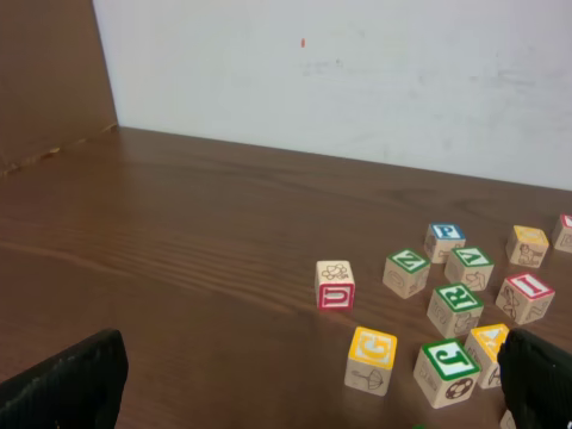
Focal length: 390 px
Question: Straight-line distance, the spot at (480, 33) to the spot at (23, 259)? Report lengths in inches. Roughly is fine.
Answer: Around 23 inches

Question: How much distance separates the camera from the spot at (367, 381)? Report lengths in inches. Roughly is fine.
Answer: Around 10 inches

Question: Find the distance between the spot at (69, 398) and the camera. Report lengths in inches. Roughly is fine.
Answer: Around 3 inches

